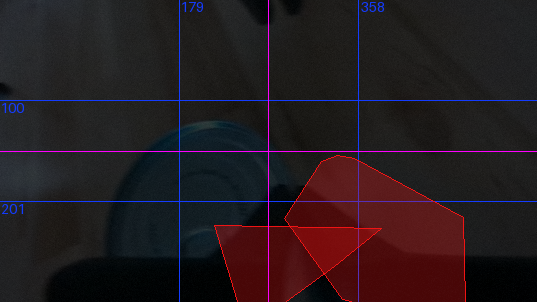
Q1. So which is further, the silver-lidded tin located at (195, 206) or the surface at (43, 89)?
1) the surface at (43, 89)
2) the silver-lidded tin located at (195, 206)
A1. 1) the surface at (43, 89)

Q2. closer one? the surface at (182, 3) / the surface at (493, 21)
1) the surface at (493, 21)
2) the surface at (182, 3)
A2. 1) the surface at (493, 21)

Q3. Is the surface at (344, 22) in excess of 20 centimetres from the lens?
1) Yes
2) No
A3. 2) No

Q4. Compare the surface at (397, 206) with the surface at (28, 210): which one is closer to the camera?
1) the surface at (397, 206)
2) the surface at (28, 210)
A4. 1) the surface at (397, 206)

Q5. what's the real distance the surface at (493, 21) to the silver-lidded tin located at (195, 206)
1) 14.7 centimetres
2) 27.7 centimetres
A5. 1) 14.7 centimetres

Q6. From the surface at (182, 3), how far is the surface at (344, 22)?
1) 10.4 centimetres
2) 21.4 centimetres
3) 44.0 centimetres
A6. 1) 10.4 centimetres

